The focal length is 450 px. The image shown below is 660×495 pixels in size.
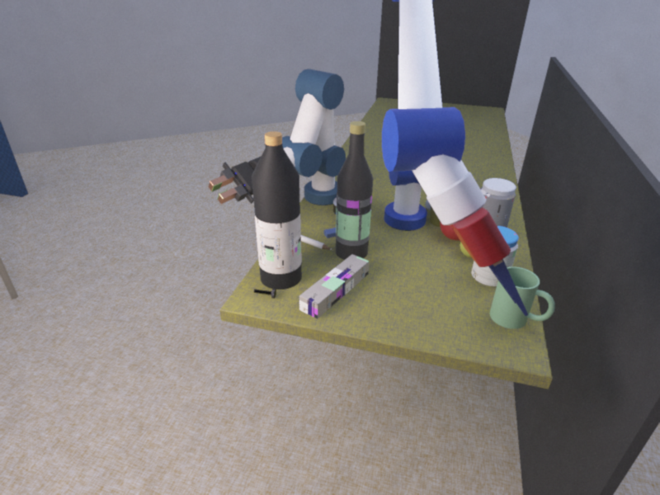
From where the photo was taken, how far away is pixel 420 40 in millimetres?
732

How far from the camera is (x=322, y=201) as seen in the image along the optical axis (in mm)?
1231

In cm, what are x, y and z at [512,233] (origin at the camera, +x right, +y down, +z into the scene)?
(37.1, -2.9, 91.2)

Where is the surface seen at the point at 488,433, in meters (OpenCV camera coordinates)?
(0.528, 0.618, 1.493)

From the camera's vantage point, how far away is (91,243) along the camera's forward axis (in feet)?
8.03

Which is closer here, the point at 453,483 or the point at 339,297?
the point at 339,297

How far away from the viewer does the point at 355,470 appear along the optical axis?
1.38 metres

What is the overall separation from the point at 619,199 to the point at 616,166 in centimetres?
9.6

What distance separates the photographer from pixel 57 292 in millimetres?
2090

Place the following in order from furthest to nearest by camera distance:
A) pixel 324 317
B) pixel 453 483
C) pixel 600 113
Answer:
pixel 453 483 → pixel 600 113 → pixel 324 317

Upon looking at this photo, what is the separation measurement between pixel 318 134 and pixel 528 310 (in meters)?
0.65

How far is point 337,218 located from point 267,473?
0.87 meters

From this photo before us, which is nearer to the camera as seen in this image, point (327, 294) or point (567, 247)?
point (327, 294)

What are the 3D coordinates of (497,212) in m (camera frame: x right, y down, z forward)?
(0.383, -0.080, 1.031)

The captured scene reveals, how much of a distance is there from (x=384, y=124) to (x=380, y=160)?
3.013 feet

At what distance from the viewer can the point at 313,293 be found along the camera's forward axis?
855 mm

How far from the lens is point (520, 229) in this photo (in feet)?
3.75

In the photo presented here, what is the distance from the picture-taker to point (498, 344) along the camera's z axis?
0.80 m

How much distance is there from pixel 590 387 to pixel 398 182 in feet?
1.99

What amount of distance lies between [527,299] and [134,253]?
2098 millimetres

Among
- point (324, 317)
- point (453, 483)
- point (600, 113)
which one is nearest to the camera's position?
point (324, 317)

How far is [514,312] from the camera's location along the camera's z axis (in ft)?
2.66

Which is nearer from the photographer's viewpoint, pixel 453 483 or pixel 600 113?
pixel 600 113
